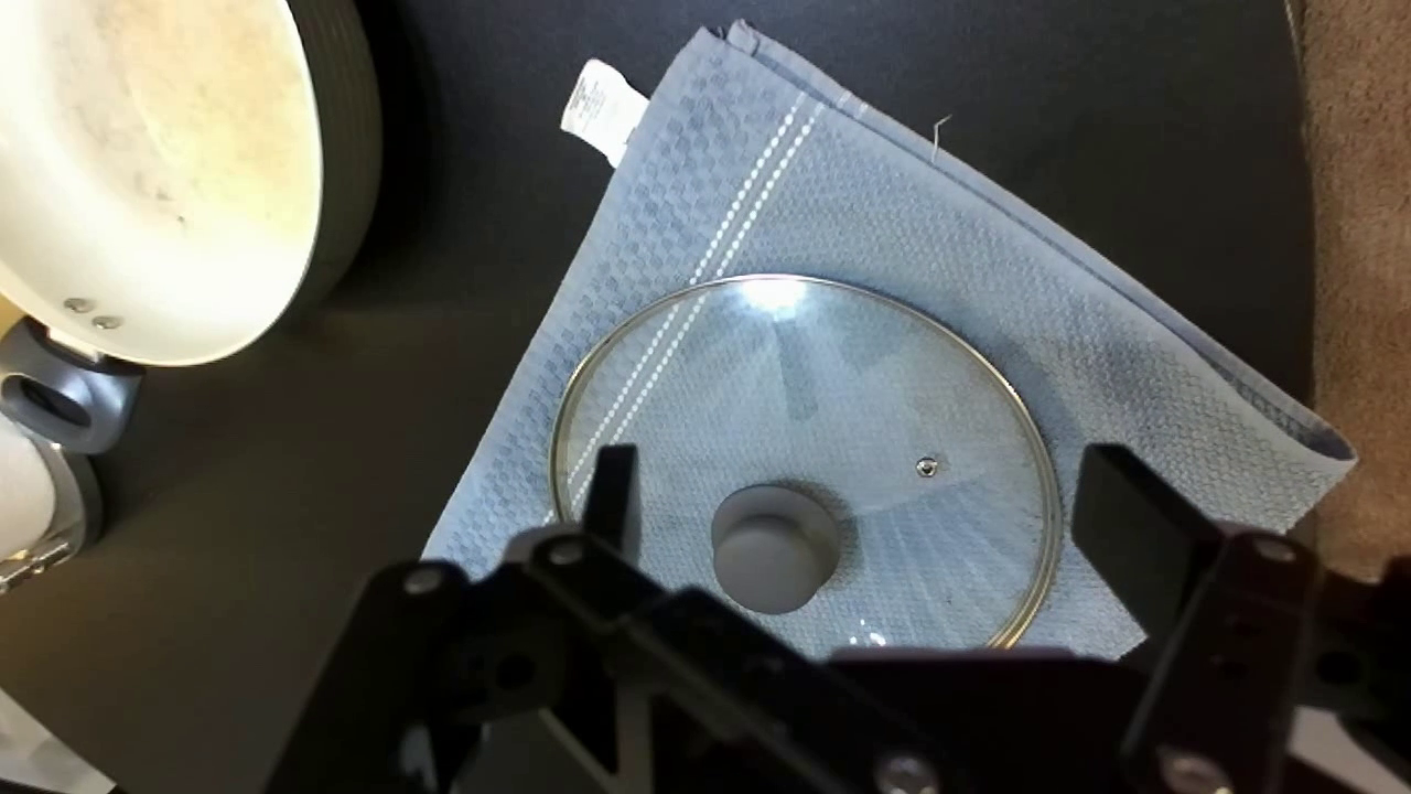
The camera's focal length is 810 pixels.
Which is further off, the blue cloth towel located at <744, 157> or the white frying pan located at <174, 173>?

the white frying pan

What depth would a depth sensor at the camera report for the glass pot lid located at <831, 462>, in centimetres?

approx. 40.9 cm

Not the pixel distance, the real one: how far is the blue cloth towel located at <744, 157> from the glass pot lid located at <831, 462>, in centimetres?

approx. 15.5 cm

